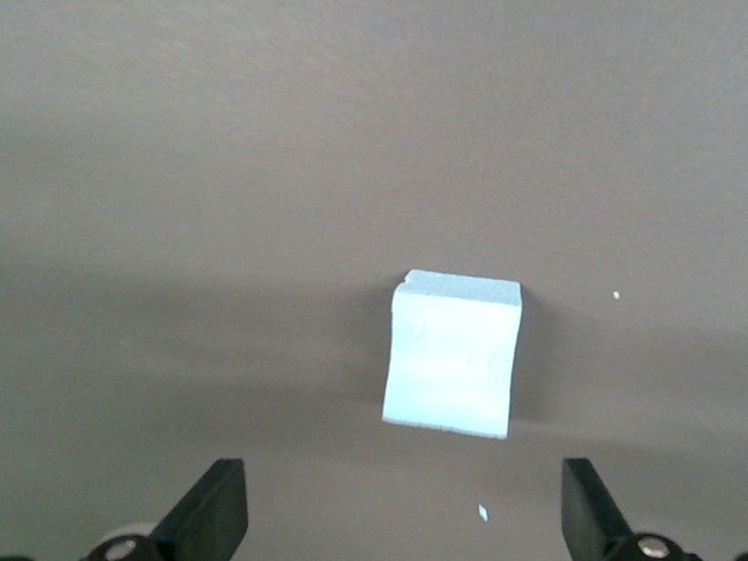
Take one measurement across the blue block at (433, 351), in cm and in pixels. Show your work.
Actual size ≈ 5.6 cm
Endpoints: (390, 346), (513, 361)
Size in the image = sqrt((513 - 390)^2 + (361 - 346)^2) = 124 px
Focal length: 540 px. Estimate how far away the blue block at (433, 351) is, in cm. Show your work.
Distance = focal length * actual size / size in the image = 540 * 5.6 / 124 = 24.4 cm
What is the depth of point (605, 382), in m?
0.298
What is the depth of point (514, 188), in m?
0.281
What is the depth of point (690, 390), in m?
0.294
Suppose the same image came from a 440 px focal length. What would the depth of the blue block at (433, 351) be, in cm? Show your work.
Distance = focal length * actual size / size in the image = 440 * 5.6 / 124 = 19.9 cm
